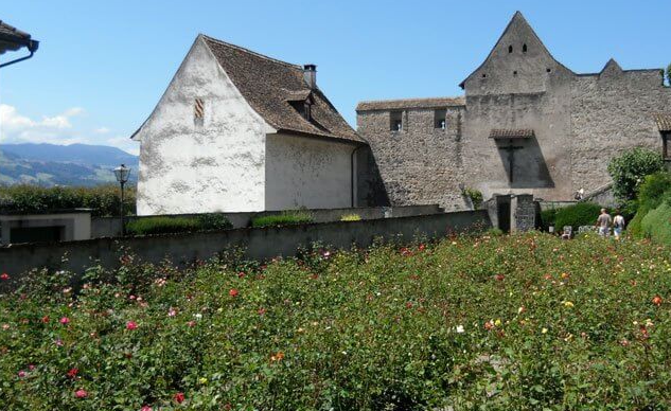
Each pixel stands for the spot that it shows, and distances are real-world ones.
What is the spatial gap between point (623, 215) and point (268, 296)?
26122 mm

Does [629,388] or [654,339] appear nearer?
[629,388]

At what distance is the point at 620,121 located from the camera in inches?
1433

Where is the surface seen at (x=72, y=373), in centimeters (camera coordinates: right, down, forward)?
(-208, 133, 596)

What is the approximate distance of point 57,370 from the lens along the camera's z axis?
248 inches

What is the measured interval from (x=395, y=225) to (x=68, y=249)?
10774 mm

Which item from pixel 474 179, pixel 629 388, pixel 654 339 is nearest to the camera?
pixel 629 388

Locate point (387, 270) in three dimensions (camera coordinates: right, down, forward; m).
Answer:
(0.91, 1.14, 12.88)

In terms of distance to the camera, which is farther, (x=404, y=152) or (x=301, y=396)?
(x=404, y=152)

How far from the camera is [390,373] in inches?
232

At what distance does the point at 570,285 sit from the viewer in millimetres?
10326

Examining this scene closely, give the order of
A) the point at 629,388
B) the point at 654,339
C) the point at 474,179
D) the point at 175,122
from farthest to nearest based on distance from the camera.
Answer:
the point at 474,179 → the point at 175,122 → the point at 654,339 → the point at 629,388

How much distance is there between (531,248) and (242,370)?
11263 millimetres

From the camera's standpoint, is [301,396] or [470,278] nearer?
[301,396]

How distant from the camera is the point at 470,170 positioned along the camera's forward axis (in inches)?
1539

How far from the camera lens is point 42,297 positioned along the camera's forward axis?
31.7 feet

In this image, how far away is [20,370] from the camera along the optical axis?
6487 mm

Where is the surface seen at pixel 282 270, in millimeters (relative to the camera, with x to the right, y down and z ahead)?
(-845, 1043, 11883)

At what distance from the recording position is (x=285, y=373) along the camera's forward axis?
554 cm

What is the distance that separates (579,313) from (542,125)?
3093cm

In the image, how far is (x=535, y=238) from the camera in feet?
62.0

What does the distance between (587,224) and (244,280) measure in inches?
952

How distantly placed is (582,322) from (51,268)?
7525 millimetres
